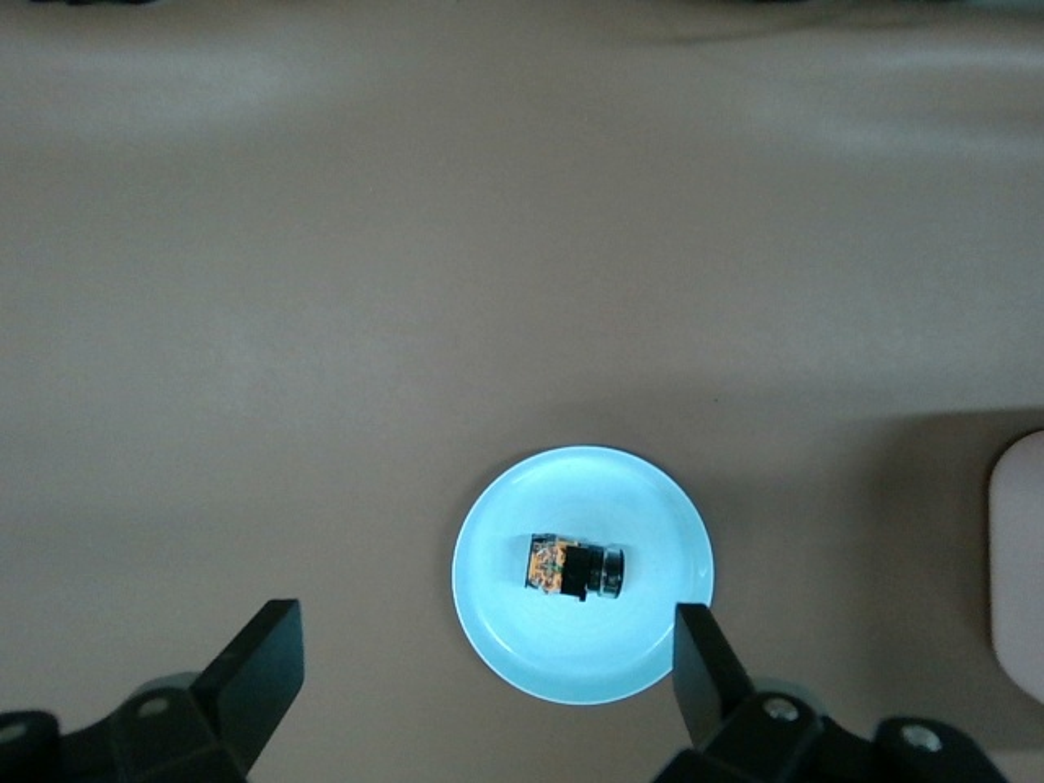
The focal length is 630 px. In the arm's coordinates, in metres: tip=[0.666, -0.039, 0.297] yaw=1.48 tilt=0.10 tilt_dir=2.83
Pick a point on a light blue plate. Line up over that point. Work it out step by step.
Light blue plate: at (566, 651)
Going straight down, the gripper lands at: (505, 490)
Error right in the image ≈ 0.043 m
Error up in the image ≈ -0.121 m
Image right, in the arm's axes = (cos(yaw), sin(yaw)) = (cos(1.48), sin(1.48)) = (0.091, 0.996)
Image up, in the arm's axes = (-sin(yaw), cos(yaw)) = (-0.996, 0.091)
Move = error right · image right + error up · image up = 0.043 · (0.091, 0.996) + (-0.121) · (-0.996, 0.091) = (0.124, 0.032) m
Target = tip + move = (0.666, -0.039) + (0.124, 0.032) = (0.790, -0.007) m
Length of the move = √(0.124² + 0.032²) = 0.128 m
Lined up before the move (within 0.02 m)? 0.128 ≥ 0.02, so no
